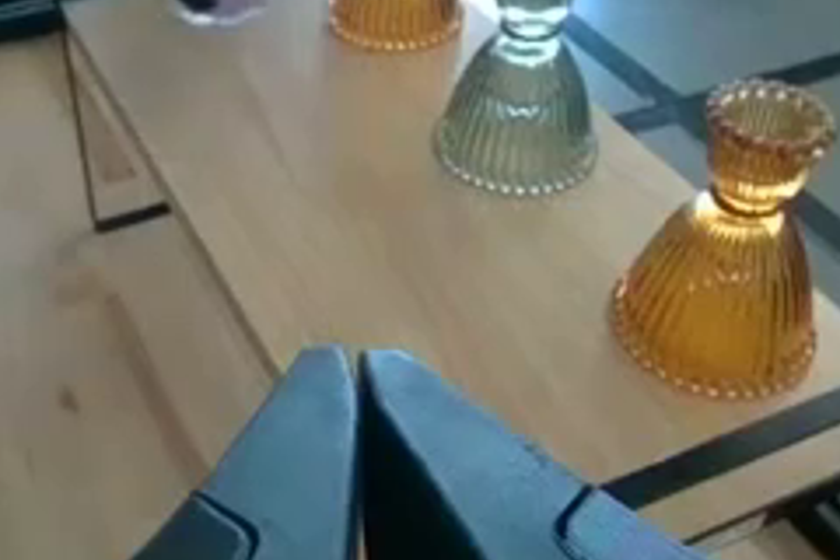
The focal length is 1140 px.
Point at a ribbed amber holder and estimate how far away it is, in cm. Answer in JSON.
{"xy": [712, 316], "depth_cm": 36.6}
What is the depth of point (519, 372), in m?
0.382
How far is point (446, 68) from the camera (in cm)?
53.0
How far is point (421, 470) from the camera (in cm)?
8.1
